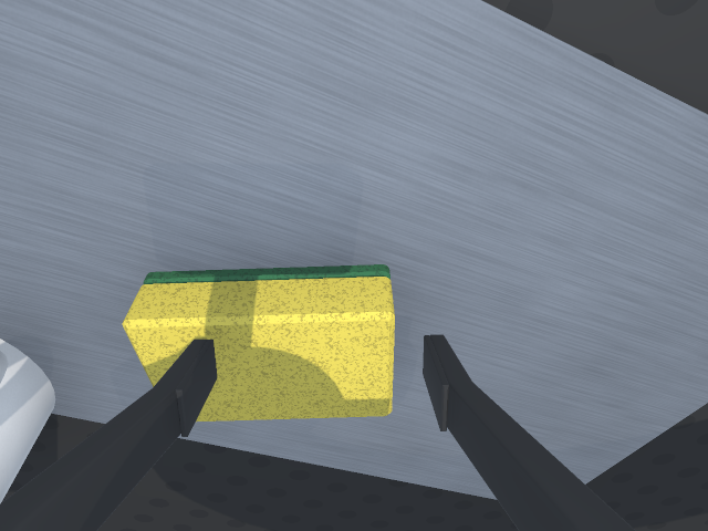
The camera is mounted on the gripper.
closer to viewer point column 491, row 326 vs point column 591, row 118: Point column 591, row 118.
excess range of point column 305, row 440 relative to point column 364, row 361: 8.5 centimeters.
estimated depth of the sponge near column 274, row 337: 16.1 centimeters.
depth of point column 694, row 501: 31.0 centimeters.
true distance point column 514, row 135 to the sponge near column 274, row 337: 10.2 centimeters.
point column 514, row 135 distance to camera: 14.5 centimeters.
